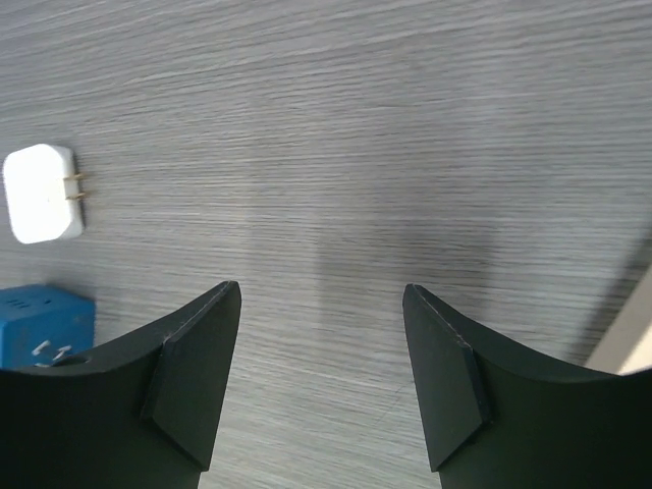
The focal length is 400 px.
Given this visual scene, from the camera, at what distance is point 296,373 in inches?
8.69

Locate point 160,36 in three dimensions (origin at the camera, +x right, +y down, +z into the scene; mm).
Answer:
(-100, -125, 237)

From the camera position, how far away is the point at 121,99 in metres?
0.25

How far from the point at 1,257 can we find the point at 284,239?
0.26 m

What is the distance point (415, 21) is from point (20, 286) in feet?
1.01

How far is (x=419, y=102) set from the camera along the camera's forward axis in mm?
183

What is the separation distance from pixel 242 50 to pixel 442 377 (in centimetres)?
19.6

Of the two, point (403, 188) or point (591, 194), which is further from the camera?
point (403, 188)

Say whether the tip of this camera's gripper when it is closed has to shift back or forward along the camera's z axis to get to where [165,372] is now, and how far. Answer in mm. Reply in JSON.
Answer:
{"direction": "back", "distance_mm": 68}

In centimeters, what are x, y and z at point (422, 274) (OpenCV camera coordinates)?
(4.5, 1.4, 18.9)

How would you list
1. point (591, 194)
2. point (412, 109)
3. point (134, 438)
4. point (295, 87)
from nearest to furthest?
point (134, 438)
point (591, 194)
point (412, 109)
point (295, 87)

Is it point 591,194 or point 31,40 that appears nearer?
point 591,194

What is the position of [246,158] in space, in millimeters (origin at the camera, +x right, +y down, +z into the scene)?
(-45, -48, 222)

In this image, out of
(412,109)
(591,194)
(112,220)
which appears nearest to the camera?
(591,194)

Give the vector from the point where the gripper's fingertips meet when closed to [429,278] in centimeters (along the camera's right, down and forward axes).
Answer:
(5.1, -0.2, 3.9)

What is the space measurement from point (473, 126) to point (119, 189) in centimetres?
22.0

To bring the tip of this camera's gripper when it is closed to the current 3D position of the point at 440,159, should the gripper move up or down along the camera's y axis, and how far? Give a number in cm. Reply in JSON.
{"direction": "up", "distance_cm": 5.7}

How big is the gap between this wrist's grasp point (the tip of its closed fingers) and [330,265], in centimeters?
5.9

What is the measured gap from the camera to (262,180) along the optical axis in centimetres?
21.9

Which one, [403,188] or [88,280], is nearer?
[403,188]

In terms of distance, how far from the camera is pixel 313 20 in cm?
20.0

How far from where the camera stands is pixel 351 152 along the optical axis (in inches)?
7.78

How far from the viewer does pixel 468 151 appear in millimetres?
177

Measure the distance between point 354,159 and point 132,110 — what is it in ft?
0.50

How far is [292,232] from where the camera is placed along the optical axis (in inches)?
8.44

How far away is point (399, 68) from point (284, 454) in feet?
0.71

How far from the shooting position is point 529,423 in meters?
0.06
